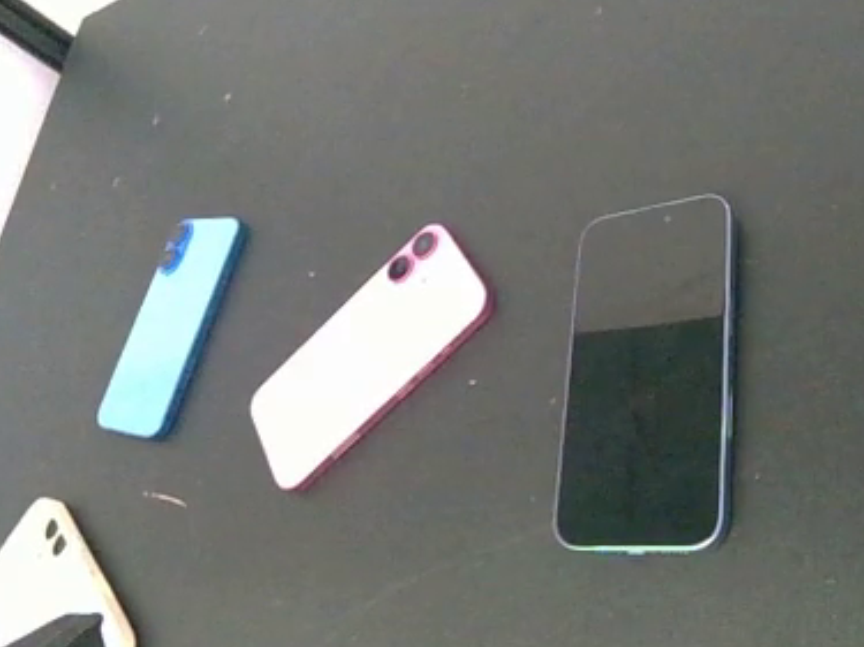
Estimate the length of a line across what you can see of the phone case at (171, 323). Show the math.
Real size ≈ 14.2 cm
Opposite edges: (129, 433), (211, 220)
Size in the image = √((211 - 129)² + (433 - 220)²) = 228 px
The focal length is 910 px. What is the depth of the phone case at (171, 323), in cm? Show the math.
Depth = focal length · real size / size in the image = 910 · 14.2 / 228 = 56.7 cm
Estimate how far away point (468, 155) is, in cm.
47.8
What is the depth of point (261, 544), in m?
0.452
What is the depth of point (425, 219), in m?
0.478
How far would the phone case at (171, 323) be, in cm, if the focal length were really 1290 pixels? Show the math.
Depth = focal length · real size / size in the image = 1290 · 14.2 / 228 = 80.3 cm
